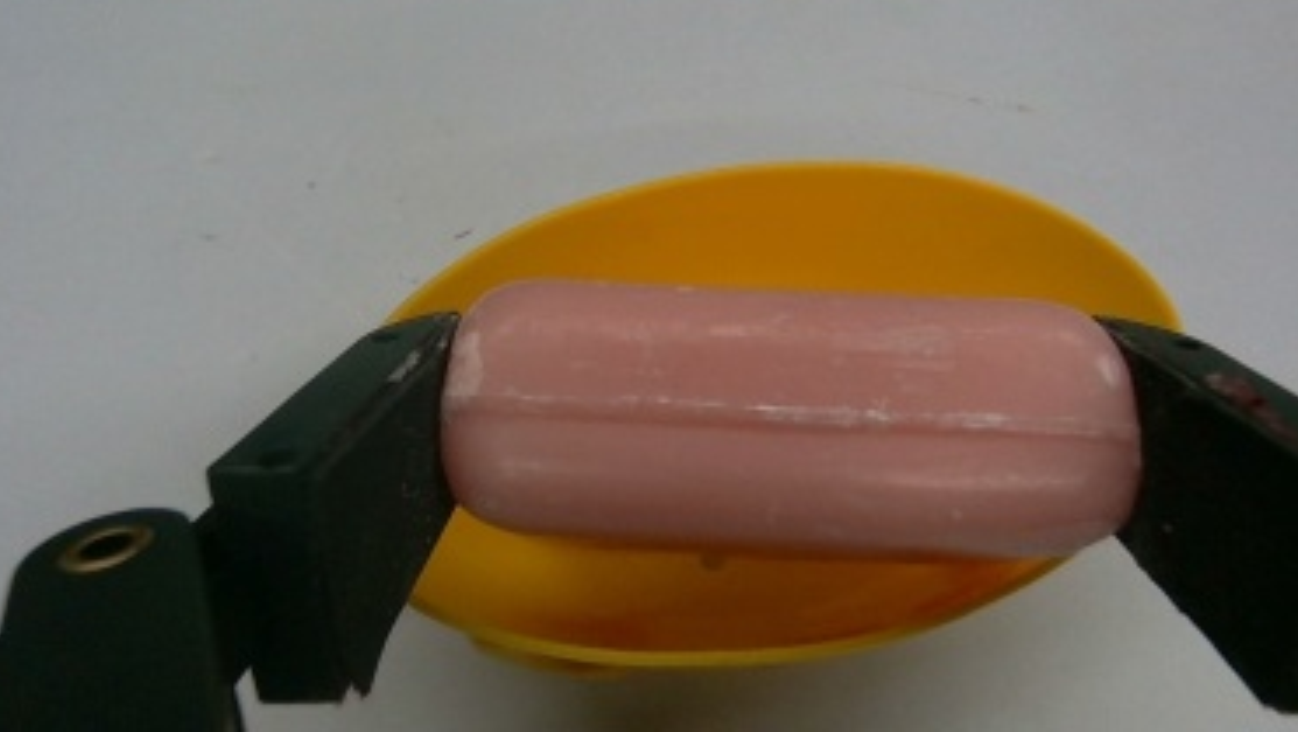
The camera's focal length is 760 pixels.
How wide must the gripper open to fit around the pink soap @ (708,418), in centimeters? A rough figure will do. 3 centimeters
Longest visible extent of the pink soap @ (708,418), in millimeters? 71 millimeters
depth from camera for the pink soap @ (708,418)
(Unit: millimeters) 75 millimeters
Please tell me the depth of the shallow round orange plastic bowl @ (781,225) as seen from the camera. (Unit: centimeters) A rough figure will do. 13 centimeters
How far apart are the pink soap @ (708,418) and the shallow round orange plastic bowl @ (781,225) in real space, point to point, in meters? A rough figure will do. 0.07 meters
